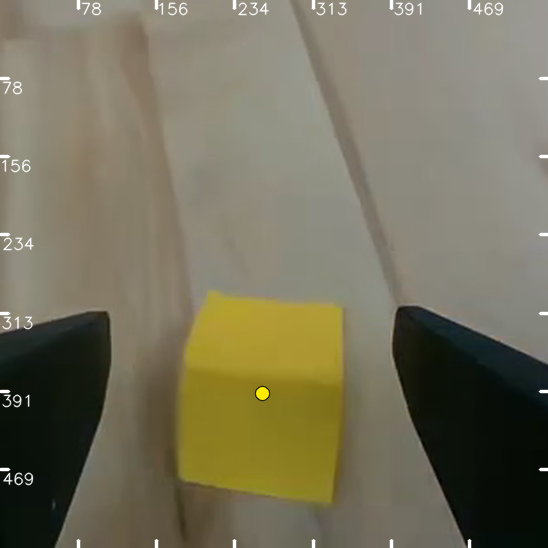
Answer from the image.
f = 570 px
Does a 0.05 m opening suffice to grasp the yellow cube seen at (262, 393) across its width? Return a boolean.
True

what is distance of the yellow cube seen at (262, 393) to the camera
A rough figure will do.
Roughly 0.11 m

